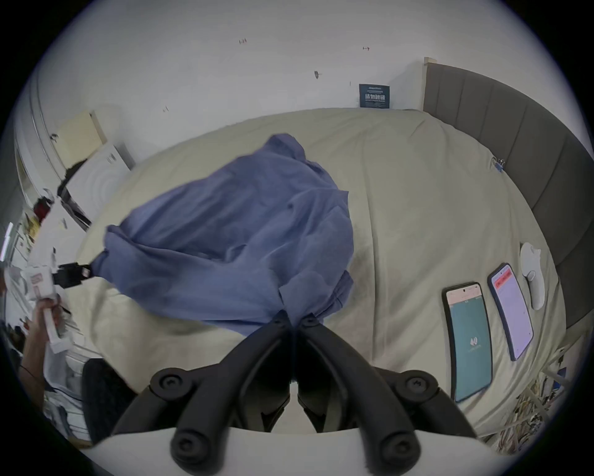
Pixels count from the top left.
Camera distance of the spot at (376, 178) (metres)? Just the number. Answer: 0.311
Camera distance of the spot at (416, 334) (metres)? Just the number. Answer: 0.159
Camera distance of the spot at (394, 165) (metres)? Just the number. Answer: 0.327
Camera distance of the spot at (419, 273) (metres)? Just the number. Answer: 0.199
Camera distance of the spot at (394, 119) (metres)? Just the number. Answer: 0.508
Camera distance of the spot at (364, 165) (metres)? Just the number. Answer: 0.340
